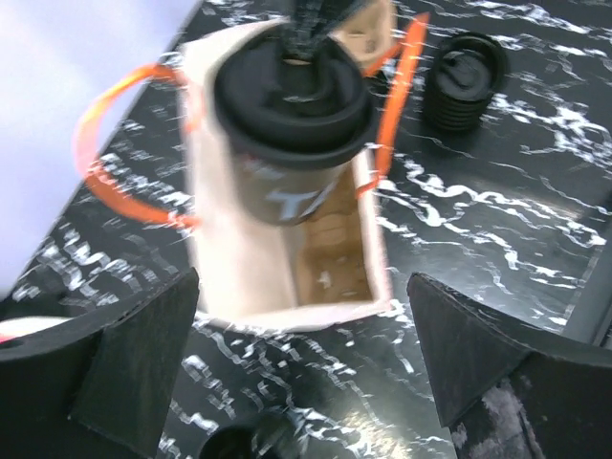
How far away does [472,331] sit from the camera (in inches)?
3.72

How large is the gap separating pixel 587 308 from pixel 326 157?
1.344 feet

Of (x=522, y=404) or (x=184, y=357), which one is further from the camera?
(x=184, y=357)

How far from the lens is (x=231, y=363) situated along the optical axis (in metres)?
0.490

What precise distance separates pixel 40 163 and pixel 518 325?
0.648m

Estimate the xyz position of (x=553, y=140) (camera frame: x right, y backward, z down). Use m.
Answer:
(0.310, -0.465, -0.117)

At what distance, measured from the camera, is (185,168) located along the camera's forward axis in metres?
0.575

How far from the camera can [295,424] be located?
0.442 m

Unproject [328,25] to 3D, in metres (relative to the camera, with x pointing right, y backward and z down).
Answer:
(0.010, -0.180, -0.101)

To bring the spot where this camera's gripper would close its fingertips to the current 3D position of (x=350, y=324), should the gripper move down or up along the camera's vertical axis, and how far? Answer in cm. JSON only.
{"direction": "down", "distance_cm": 9.6}

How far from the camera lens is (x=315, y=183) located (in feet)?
0.647

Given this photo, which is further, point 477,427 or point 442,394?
point 442,394

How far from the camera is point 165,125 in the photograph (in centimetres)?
60.3

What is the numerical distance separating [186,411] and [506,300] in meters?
0.426

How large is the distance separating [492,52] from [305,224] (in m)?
0.298

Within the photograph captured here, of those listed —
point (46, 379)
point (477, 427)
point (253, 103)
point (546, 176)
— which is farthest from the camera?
point (546, 176)

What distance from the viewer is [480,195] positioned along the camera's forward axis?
470 millimetres

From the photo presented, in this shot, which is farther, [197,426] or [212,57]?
[197,426]

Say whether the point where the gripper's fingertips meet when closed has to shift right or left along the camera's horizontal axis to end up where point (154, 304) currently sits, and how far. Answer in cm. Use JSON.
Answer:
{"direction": "left", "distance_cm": 4.3}

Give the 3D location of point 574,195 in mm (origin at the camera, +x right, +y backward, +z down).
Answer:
(323, -446, -45)

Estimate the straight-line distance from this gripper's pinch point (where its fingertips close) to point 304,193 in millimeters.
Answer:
71

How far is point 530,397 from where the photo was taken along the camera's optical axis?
0.232ft

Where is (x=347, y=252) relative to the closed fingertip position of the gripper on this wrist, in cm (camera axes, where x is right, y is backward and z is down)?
(5.3, -32.3, 0.6)

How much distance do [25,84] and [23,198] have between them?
165mm

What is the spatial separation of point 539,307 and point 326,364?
0.260 meters

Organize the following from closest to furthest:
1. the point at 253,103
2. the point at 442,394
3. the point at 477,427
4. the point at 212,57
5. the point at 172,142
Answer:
the point at 477,427 → the point at 442,394 → the point at 253,103 → the point at 212,57 → the point at 172,142

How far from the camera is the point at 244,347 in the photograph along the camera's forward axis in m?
0.491
